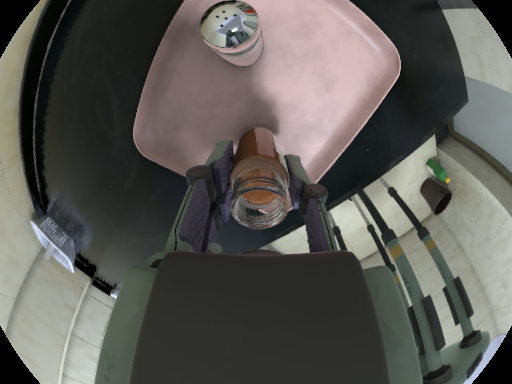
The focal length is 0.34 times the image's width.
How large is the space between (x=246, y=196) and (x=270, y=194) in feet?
0.06

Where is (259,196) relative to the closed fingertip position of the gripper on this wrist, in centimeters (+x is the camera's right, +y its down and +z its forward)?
(0.0, 1.7, -0.4)

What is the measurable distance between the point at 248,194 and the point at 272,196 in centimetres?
1.8

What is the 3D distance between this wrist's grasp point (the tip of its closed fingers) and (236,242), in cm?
19.6

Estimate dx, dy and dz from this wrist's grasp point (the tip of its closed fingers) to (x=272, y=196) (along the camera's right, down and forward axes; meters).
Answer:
(0.010, 0.017, -0.006)

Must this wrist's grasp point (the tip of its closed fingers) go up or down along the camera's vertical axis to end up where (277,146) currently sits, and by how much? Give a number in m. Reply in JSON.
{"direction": "up", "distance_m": 0.023}

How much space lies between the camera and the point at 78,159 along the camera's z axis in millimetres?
191

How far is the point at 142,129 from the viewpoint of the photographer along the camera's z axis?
16.5 cm

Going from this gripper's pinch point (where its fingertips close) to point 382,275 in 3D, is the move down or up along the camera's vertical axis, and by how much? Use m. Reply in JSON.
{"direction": "down", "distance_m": 0.037}

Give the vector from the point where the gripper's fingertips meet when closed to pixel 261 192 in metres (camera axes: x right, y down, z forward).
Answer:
(0.002, 0.014, -0.007)

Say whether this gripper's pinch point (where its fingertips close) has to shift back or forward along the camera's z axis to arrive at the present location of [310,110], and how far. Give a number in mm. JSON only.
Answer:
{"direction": "forward", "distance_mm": 30}

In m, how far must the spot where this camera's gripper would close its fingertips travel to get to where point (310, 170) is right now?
0.09

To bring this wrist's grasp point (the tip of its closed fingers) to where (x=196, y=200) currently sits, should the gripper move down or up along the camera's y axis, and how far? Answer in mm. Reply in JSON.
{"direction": "down", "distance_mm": 17}

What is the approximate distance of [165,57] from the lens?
120 mm

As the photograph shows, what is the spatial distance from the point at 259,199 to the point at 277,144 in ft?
0.16

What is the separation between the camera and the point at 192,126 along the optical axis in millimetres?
173

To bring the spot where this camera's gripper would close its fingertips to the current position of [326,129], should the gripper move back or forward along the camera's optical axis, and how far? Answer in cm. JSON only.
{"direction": "forward", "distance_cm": 4.1}

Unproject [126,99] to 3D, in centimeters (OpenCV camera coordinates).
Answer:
(-15.7, -11.2, 14.9)

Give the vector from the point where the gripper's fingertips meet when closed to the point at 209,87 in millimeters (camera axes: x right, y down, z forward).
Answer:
(-49, -92, 17)

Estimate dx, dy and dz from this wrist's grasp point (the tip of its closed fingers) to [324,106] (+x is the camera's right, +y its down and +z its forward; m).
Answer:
(0.070, -0.077, 0.026)
